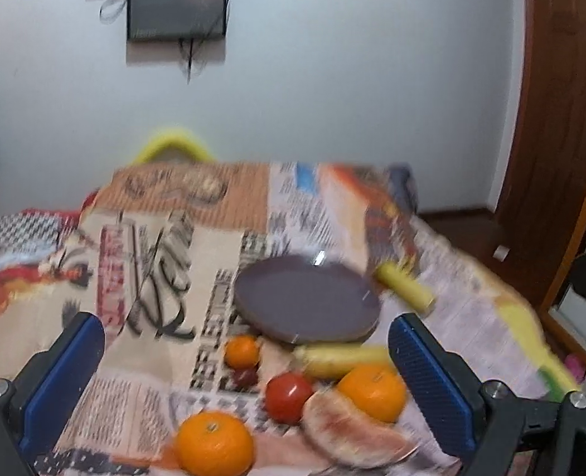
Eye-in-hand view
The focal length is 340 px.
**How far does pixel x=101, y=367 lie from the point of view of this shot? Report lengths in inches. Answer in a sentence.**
Seen from the camera, pixel x=101, y=367 lies at a depth of 11.2in.

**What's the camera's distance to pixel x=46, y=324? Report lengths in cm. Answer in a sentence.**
Along the camera's viewing axis, pixel x=46, y=324 is 30.9cm out.

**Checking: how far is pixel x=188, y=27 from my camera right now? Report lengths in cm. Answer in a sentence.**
Pixel x=188, y=27 appears at a camera distance of 108.8cm.

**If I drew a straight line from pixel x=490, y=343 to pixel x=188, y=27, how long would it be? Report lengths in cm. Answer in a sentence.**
The distance separating pixel x=490, y=343 and pixel x=188, y=27 is roughly 134.5cm.

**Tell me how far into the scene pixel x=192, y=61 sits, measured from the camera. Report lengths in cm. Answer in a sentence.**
The range from the camera to pixel x=192, y=61 is 122.8cm.

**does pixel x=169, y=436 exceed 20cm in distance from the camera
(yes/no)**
Yes.

